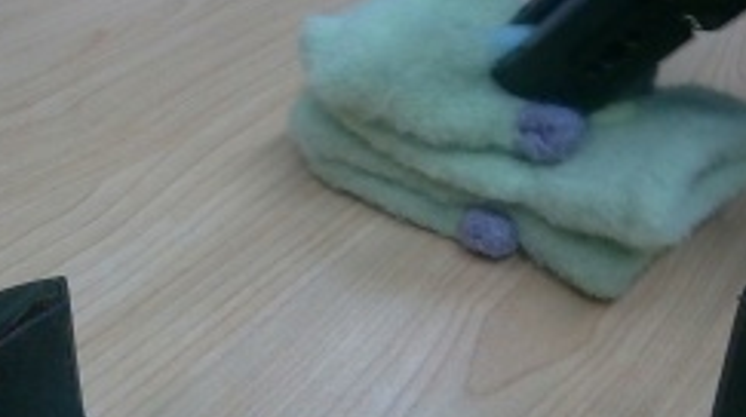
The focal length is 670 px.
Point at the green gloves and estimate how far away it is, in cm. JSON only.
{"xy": [640, 176], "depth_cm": 14.8}
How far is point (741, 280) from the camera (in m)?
0.17
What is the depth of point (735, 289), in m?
0.17
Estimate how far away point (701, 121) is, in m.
0.16
